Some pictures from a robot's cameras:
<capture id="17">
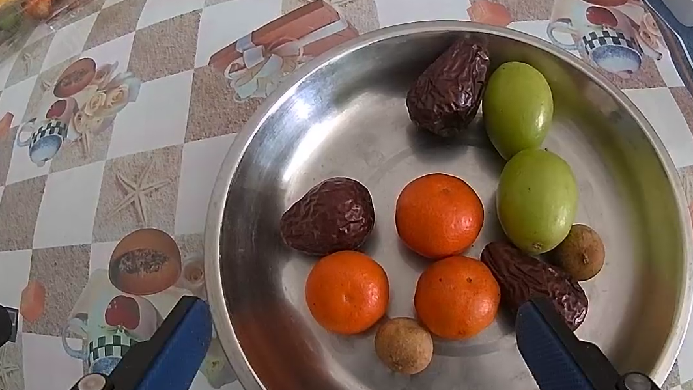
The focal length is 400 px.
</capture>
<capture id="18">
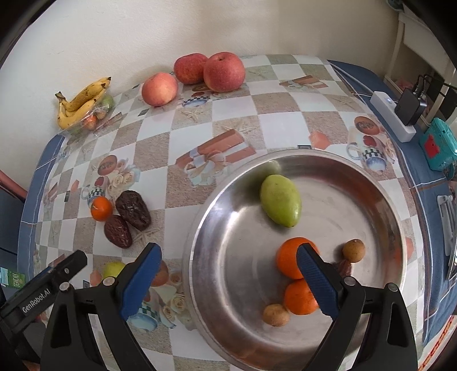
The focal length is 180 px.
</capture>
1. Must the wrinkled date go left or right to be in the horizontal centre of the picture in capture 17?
left
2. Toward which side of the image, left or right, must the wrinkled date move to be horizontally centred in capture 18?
right
